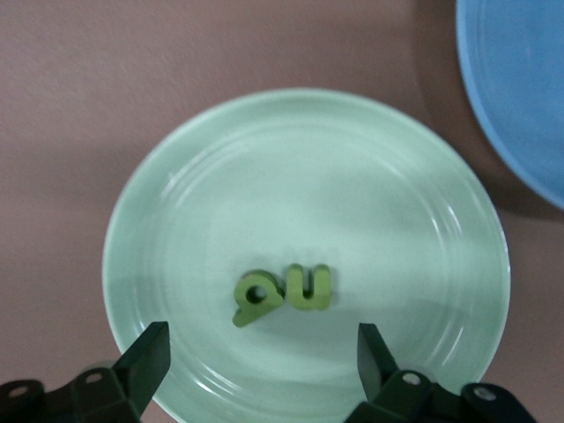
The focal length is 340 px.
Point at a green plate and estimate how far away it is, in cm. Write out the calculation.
Location: (277, 180)
Edges: (104, 256), (507, 256)
Apparent span = 507 - 104 = 403 px
Physical span ~ 19.1 cm
Depth = focal length * physical span / apparent span = 340 * 19.1 / 403 = 16.1 cm
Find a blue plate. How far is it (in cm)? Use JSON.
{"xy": [509, 39], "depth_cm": 15.4}
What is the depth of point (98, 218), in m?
0.195
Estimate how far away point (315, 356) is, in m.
0.199
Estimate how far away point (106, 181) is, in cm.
19.0
